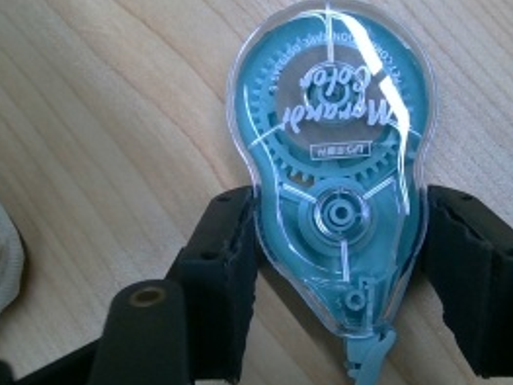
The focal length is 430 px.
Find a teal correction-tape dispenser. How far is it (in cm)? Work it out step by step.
Pixel: (330, 106)
Edge pixels: (258, 195), (424, 195)
Apparent span = 424 - 258 = 166 px
Actual span ≈ 3.5 cm
Depth = focal length × actual span / apparent span = 430 × 3.5 / 166 = 9.1 cm
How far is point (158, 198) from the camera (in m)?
0.112
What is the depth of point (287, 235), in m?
0.087
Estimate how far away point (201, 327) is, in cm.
7.0
